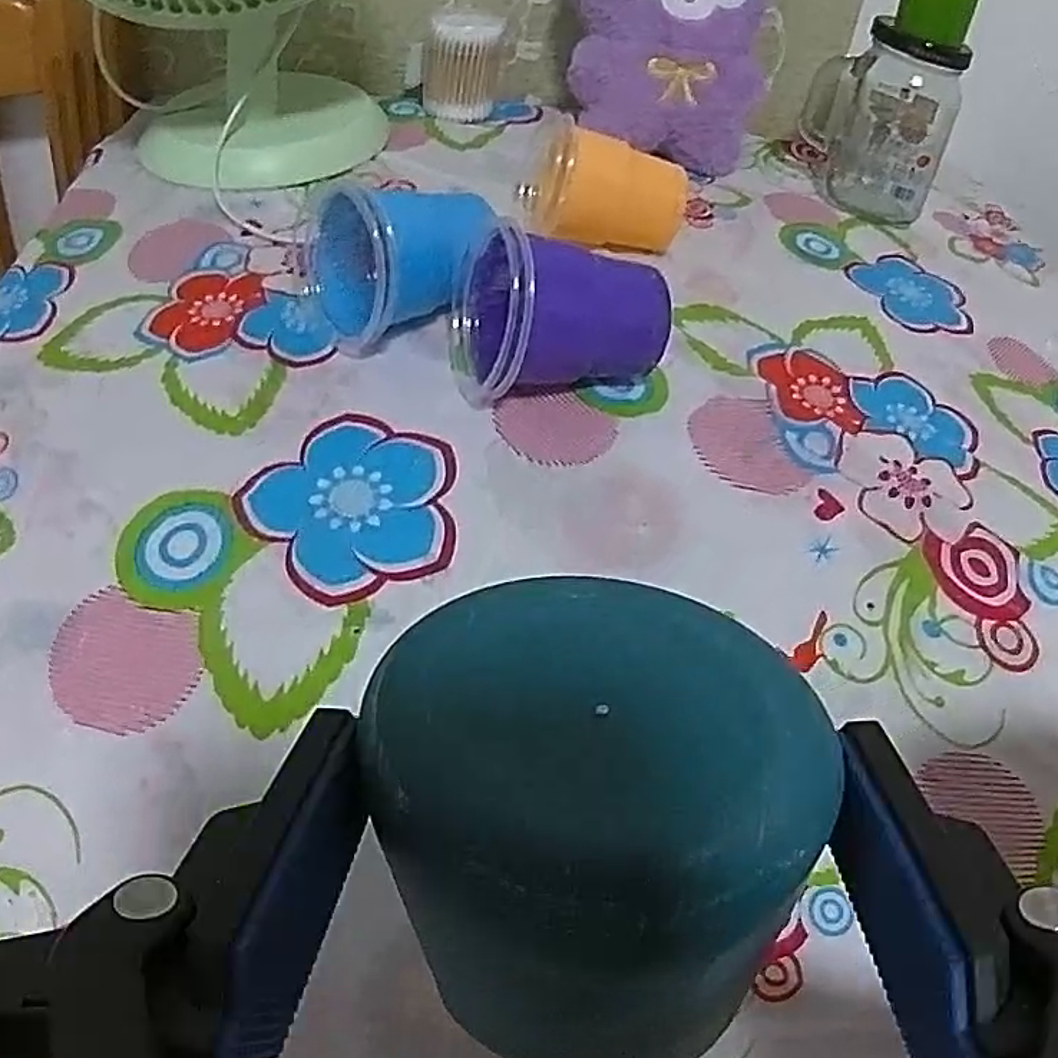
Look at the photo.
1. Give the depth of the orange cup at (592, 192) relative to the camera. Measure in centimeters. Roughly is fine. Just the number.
44
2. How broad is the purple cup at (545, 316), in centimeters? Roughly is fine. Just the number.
6
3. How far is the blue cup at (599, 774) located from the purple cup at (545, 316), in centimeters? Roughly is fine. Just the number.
27
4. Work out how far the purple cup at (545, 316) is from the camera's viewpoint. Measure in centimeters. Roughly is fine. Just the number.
34
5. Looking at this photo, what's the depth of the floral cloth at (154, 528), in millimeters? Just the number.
301
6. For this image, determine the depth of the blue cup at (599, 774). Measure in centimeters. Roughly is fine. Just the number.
9
